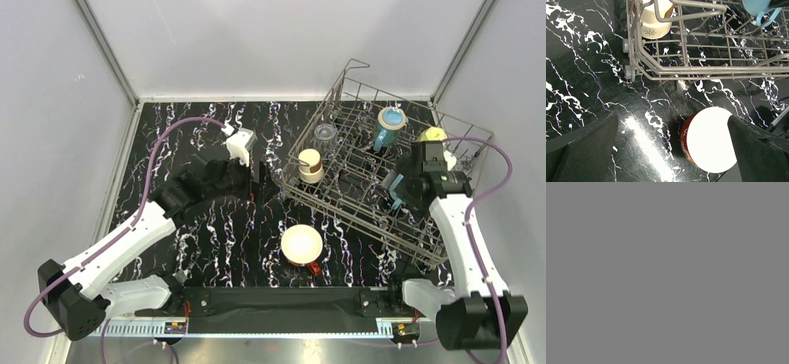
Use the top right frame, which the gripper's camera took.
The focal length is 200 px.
Before grasping the cream-brown cup at pixel (645,16), does the gripper need to go left?
Yes
distance left right from fingers to the red mug at pixel (710,139)? Round it.
6 centimetres right
Ignoring left-right and up-down, how far ahead of the fingers along the approach axis is the red mug at pixel (710,139)? Round it.
7 centimetres
Determine if the end effector, advanced 10 centimetres along its pointing direction, would still be short of the cream-brown cup at pixel (645,16).
Yes
